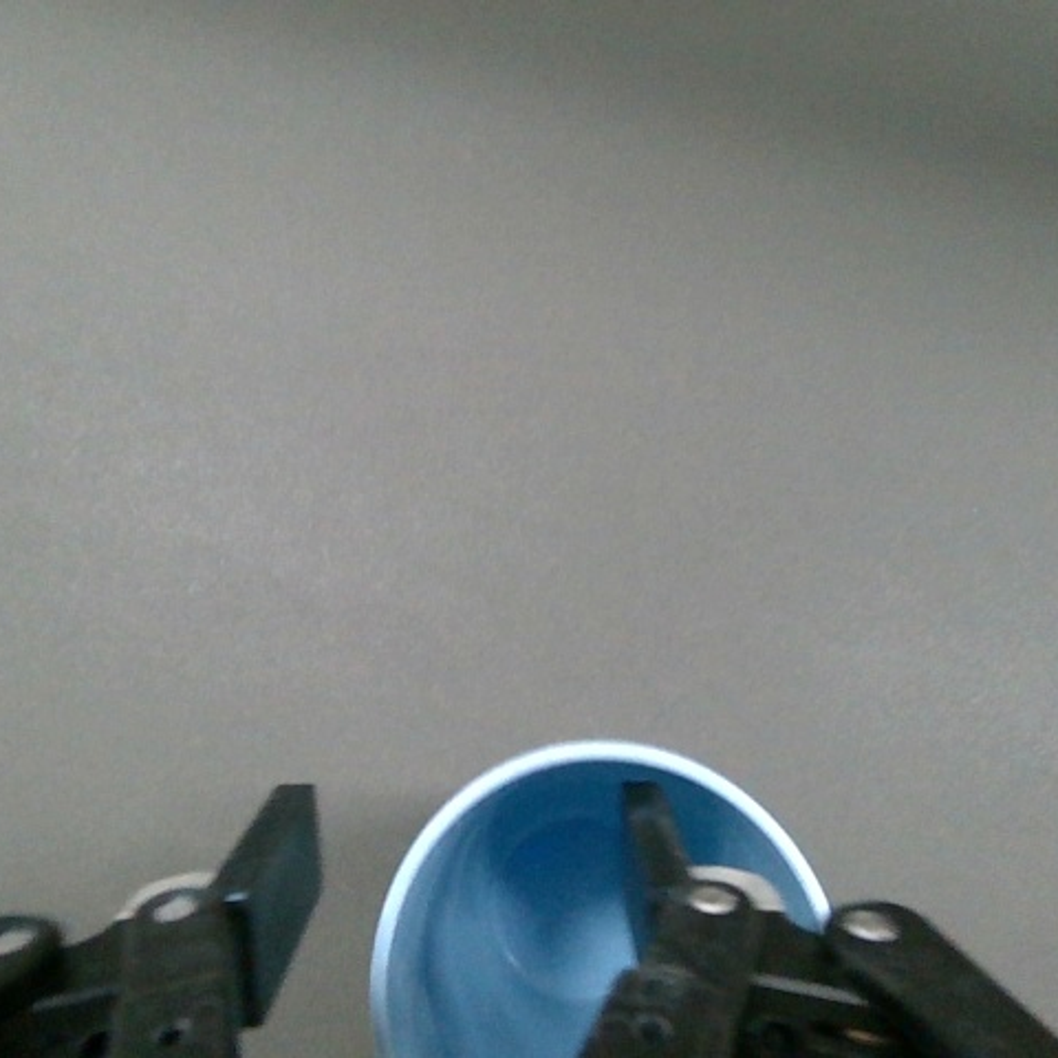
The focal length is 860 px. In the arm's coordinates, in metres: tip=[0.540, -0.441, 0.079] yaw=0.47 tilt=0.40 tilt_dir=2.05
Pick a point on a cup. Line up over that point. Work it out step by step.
Cup: at (503, 942)
Spot straight below the gripper: (484, 850)
Gap right in the image ≈ 0.003 m
Gap up in the image ≈ -0.024 m
Image right, in the arm's axes = (cos(yaw), sin(yaw)) = (cos(0.47), sin(0.47)) = (0.892, 0.453)
Image up, in the arm's axes = (-sin(yaw), cos(yaw)) = (-0.453, 0.892)
Move = gap right × image right + gap up × image up = 0.003 × (0.892, 0.453) + (-0.024) × (-0.453, 0.892) = (0.014, -0.020) m
New position = tip + move = (0.540, -0.441) + (0.014, -0.020) = (0.554, -0.461) m
Distance to move = √(0.014² + (-0.020)²) = 0.024 m
Already lined up (within 0.02 m)? 0.024 ≥ 0.02, so no
